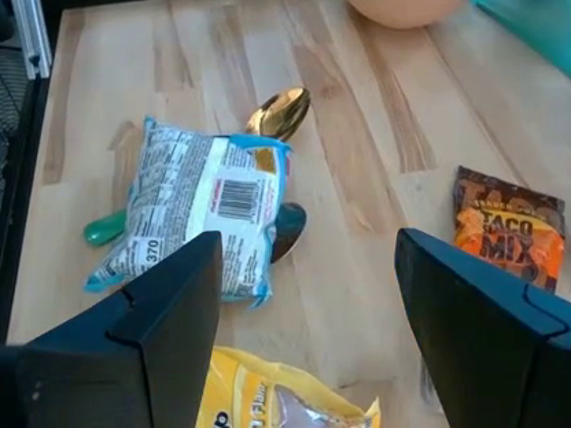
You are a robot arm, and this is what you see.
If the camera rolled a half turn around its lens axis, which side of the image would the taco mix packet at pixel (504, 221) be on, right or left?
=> left
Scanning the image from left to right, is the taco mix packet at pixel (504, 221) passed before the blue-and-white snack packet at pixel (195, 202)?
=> no
